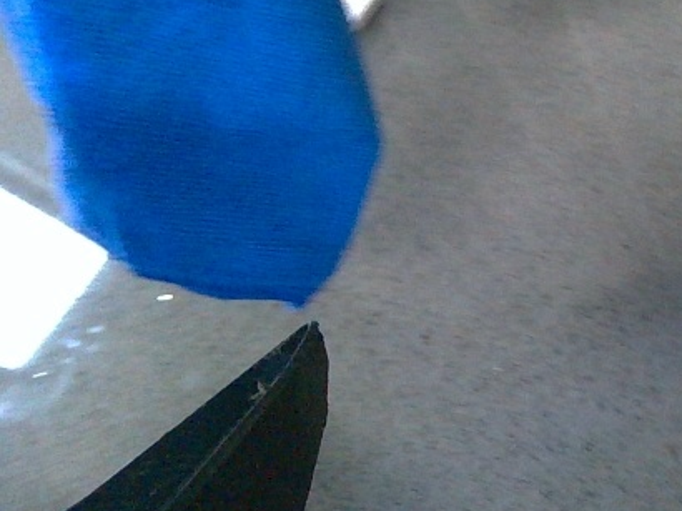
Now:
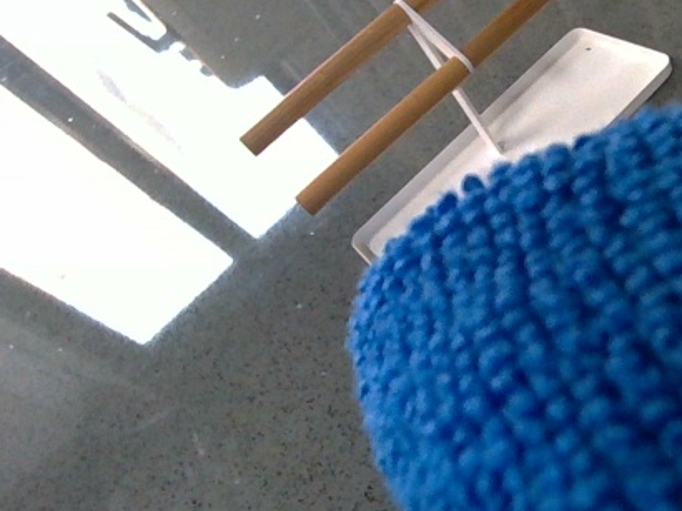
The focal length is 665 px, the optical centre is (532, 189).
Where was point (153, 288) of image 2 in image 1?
out of view
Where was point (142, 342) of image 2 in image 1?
out of view
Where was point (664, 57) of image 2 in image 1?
out of view
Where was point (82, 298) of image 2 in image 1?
out of view
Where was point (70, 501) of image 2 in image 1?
out of view
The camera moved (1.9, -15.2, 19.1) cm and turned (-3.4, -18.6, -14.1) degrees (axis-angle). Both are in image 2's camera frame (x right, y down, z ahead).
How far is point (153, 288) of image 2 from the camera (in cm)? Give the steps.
In image 1: out of view, so can't triangulate
Estimated depth ≈ 56.5 cm
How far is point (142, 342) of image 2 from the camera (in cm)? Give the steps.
In image 1: out of view, so can't triangulate
Estimated depth ≈ 52.2 cm
